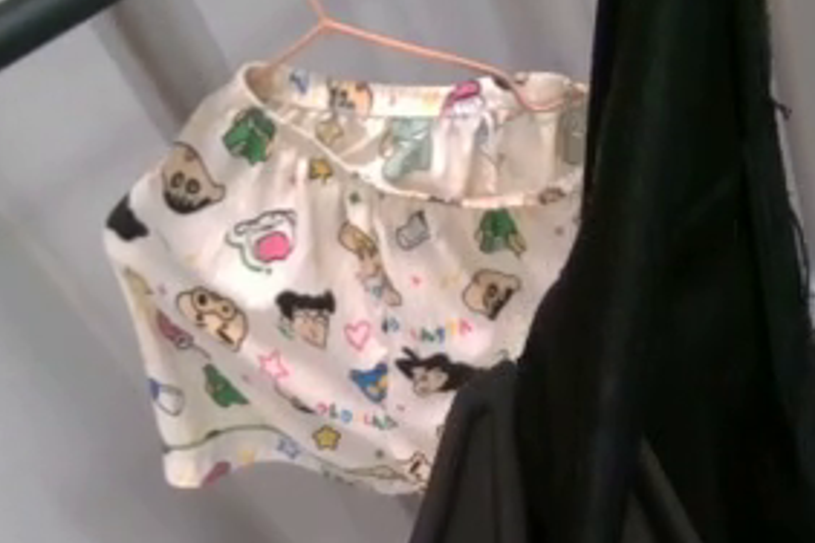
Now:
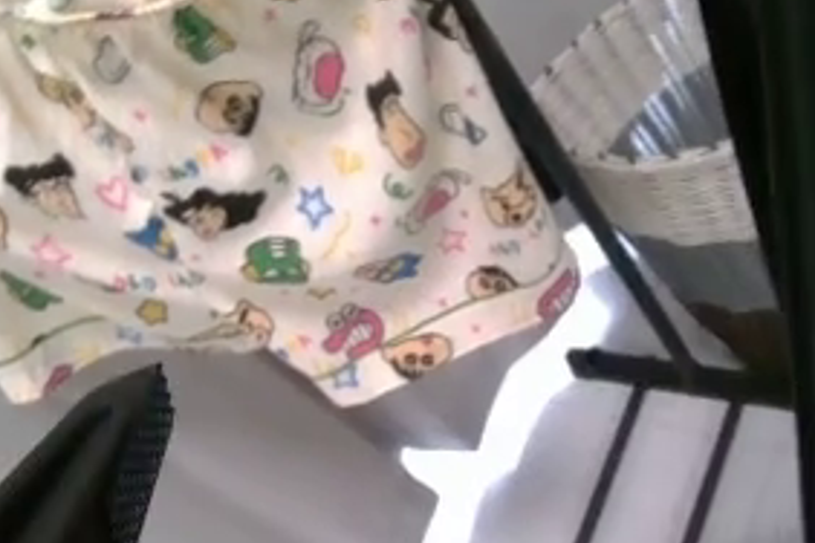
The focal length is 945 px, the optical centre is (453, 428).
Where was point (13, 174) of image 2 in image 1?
[284, 297]
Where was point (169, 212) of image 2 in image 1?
[400, 363]
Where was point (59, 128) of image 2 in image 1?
[338, 269]
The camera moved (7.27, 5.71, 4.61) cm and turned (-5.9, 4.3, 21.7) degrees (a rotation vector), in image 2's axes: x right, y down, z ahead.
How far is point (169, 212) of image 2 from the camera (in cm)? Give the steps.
Match in image 1: (400, 363)
Lens distortion: small
With the camera's turn undone = (400, 363) rotated by (5.9, -4.3, -21.7) degrees = (290, 304)
Disparity in x = 290 - 169 = 121 px
Pixels from centre = 290 - 453 = -163 px
Depth = (focal length * move right - pixels from centre * move ahead) / disparity = (945 * 7.27 - (-163) * 4.61) / 121 = (6870.15 - (-751.43)) / 121 = 7621.58 / 121 = 63.0 cm
